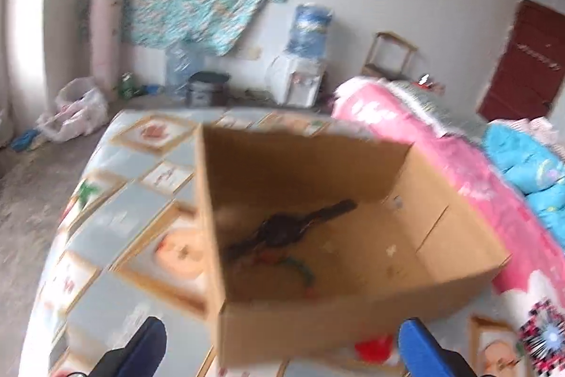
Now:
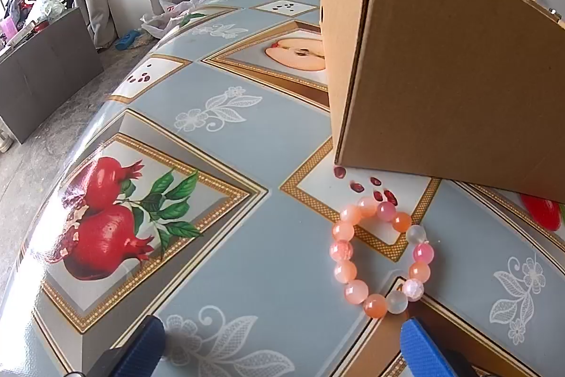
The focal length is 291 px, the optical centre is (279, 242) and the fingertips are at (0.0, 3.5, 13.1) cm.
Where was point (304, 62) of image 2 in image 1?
[186, 267]
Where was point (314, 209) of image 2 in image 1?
out of view
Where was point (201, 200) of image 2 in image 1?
out of view
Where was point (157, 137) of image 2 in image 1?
[98, 355]
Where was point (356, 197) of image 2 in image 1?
out of view
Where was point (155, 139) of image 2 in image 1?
[97, 357]
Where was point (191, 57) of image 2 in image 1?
[99, 263]
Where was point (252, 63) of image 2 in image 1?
[147, 273]
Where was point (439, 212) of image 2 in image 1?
out of view
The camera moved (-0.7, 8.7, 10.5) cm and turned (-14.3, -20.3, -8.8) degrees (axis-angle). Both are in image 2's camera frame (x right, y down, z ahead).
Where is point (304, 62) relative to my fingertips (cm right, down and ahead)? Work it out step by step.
Same point in image 1: (186, 267)
Lens distortion: too large to triangulate
Estimated depth ≈ 20.2 cm
Right of the camera ≈ 2.0 cm
Down from the camera ≈ -14.4 cm
From the fingertips = (right, down, depth) - fingertips = (2.0, -14.4, 20.2) - (0.0, 3.5, 13.1) = (2.0, -17.9, 7.1) cm
Between the fingers? no
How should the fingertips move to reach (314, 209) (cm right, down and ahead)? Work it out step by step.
Same point in image 1: out of view, so can't triangulate
Estimated depth ≈ 13.9 cm
Right of the camera = (x - centre x) * depth / focal length = (314 - 279) * 13.9 / 291 = 1.7 cm
Down from the camera = (y - centre y) * depth / focal length = (209 - 242) * 13.9 / 291 = -1.6 cm
From the fingertips = (right, down, depth) - fingertips = (1.7, -1.6, 13.9) - (0.0, 3.5, 13.1) = (1.7, -5.1, 0.8) cm
Between the fingers? no
